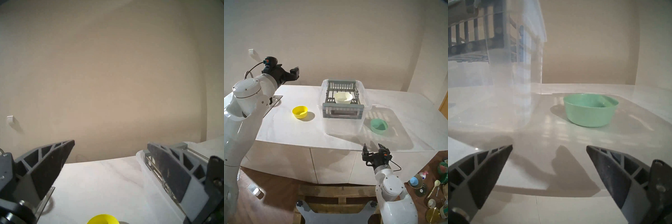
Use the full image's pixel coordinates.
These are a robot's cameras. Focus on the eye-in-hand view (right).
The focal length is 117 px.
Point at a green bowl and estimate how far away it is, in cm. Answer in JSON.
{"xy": [590, 111], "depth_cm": 20.7}
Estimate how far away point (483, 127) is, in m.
0.228
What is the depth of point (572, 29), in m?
0.972
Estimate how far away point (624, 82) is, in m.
1.129
